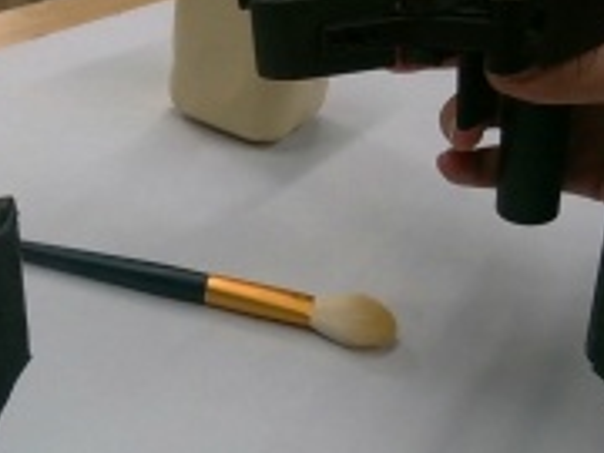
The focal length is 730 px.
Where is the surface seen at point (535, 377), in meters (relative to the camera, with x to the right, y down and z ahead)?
(0.097, 0.064, 0.315)

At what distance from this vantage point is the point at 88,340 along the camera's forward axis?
0.928ft

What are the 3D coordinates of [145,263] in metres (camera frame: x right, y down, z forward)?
(-0.068, 0.016, 0.312)

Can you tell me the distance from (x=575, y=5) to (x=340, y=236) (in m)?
0.19

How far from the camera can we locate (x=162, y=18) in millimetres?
583

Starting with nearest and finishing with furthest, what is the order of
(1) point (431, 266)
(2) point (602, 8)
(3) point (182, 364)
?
(2) point (602, 8) → (3) point (182, 364) → (1) point (431, 266)

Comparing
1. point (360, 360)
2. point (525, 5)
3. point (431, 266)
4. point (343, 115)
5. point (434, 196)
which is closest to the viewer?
point (525, 5)

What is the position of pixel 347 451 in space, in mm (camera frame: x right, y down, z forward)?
(16, 81, 264)

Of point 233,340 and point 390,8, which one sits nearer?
point 390,8

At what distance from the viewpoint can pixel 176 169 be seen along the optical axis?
1.317 ft

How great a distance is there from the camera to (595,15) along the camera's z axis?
8.49 inches

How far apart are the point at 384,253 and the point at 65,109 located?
21.5 centimetres

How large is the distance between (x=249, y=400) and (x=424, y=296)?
111 millimetres

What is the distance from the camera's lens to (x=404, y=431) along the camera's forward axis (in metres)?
0.28

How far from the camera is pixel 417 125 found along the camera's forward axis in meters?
0.50

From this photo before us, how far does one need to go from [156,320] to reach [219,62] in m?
0.18

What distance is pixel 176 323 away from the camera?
301 millimetres

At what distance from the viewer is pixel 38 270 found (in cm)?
31.2

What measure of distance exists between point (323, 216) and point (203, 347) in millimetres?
123

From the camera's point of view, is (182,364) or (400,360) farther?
(400,360)

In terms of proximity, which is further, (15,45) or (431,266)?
(15,45)

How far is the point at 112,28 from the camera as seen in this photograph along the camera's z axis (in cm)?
54.9
